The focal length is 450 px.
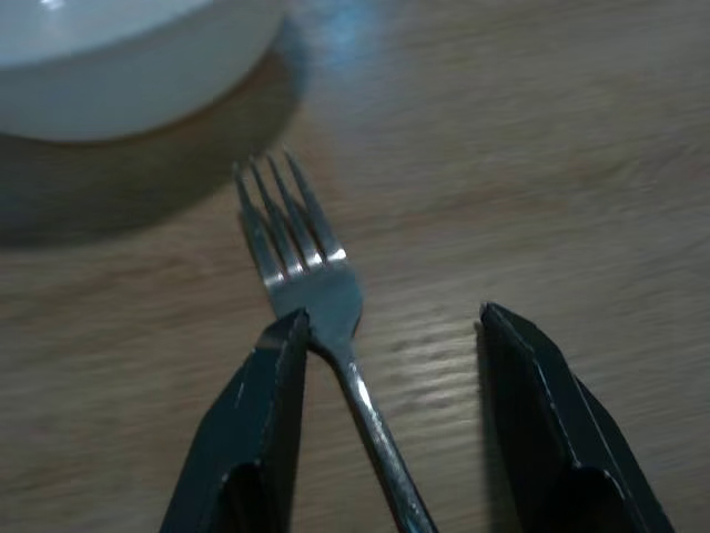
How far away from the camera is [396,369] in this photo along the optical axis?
0.105 metres

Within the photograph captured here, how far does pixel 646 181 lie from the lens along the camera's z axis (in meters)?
0.127

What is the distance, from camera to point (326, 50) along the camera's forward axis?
157 millimetres

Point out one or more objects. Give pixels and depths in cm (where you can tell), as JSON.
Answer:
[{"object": "bowl", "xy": [112, 67]}, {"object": "silver fork", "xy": [316, 279], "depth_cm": 11.3}]

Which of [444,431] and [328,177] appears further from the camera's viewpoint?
[328,177]

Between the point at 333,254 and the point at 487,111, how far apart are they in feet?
0.231

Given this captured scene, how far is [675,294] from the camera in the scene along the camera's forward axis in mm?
111

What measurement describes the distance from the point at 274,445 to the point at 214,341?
0.144 ft

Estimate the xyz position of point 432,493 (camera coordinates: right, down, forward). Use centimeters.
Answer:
(1.5, 4.5, 9.1)

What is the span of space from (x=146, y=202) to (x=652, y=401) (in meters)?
0.135

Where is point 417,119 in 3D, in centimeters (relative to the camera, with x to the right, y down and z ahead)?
(1.8, -4.6, 14.1)

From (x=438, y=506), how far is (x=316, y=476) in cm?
2.5

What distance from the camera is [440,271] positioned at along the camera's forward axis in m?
0.117

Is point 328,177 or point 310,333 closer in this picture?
point 310,333

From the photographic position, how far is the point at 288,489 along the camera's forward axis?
80mm

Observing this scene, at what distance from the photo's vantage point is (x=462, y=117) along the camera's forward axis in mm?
141

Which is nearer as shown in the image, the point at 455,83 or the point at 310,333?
the point at 310,333

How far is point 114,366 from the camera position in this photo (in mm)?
103
